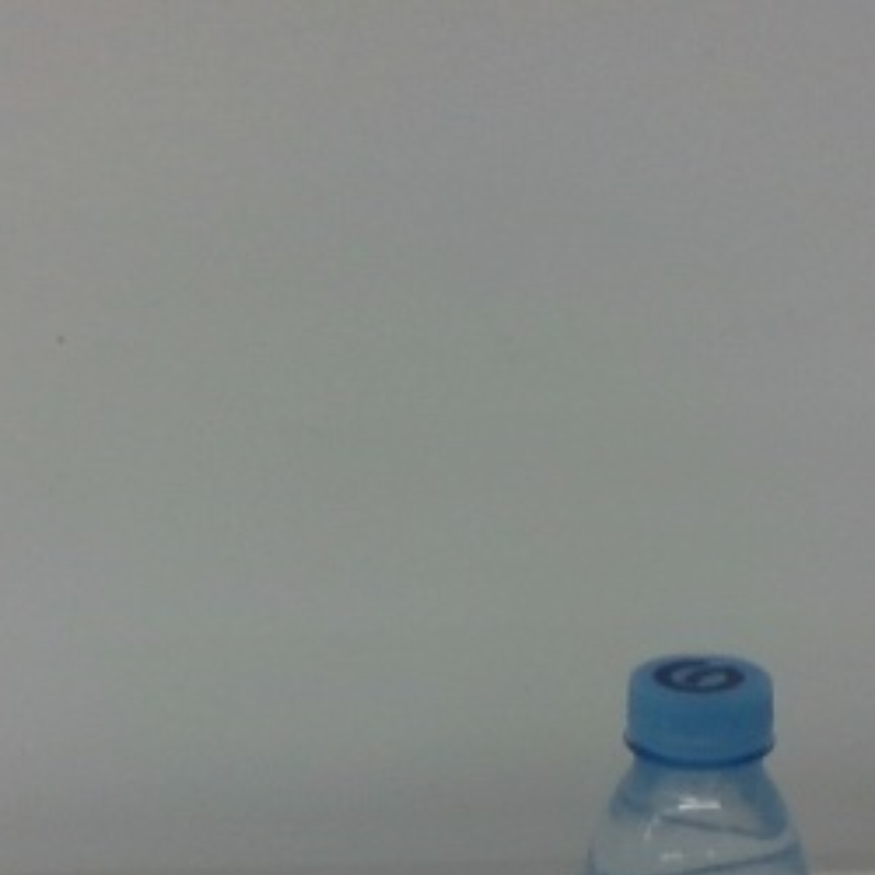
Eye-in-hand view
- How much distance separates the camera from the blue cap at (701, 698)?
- 32.2 cm
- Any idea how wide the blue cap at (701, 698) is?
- 2.9 cm
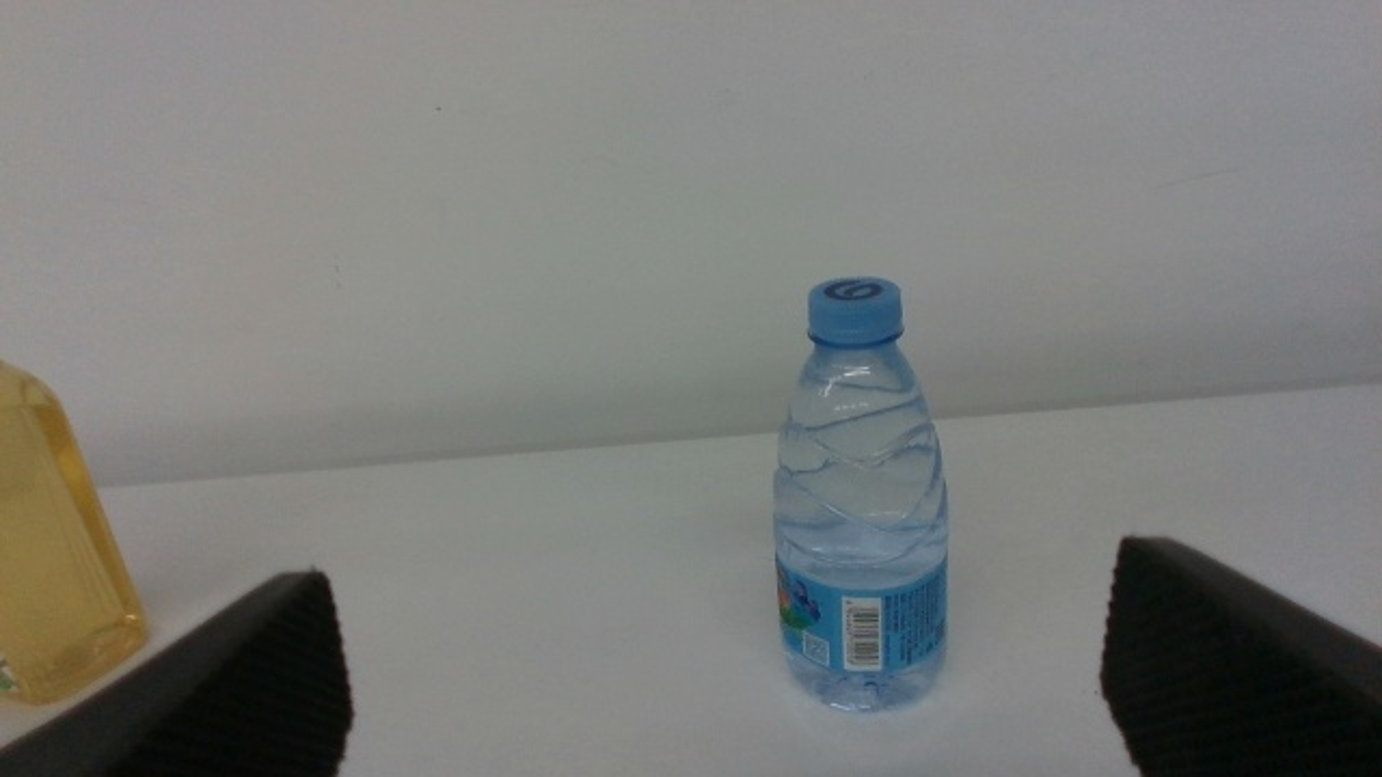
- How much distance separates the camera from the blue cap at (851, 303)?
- 31.2 cm
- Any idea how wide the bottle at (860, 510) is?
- 5.9 cm
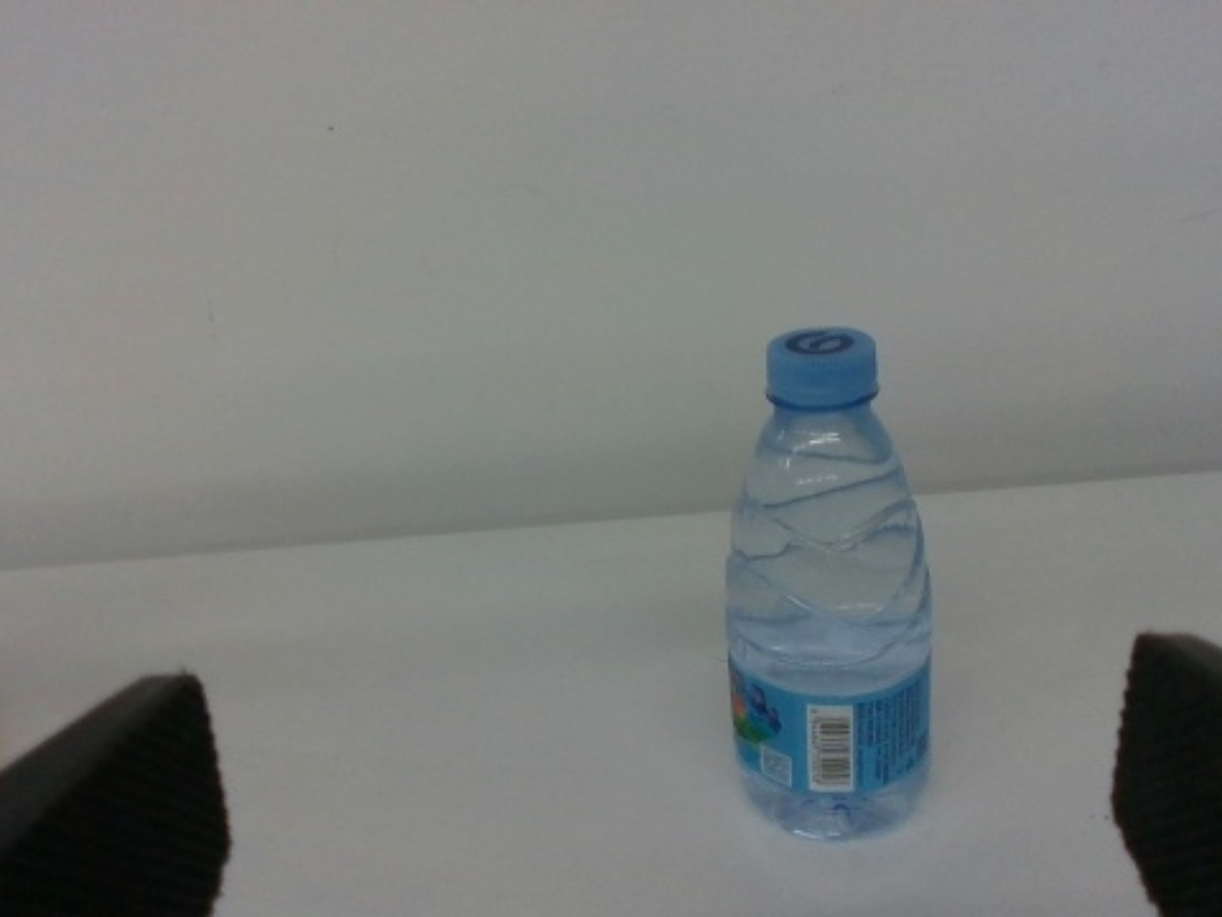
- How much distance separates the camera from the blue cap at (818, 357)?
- 31.2 cm
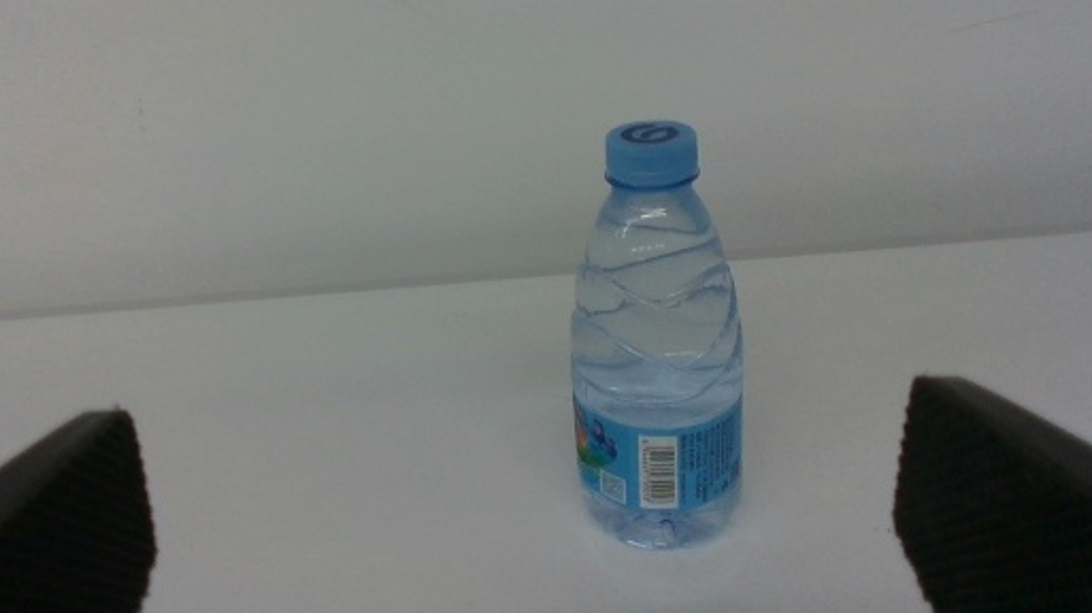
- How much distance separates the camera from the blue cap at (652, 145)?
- 31.3 cm
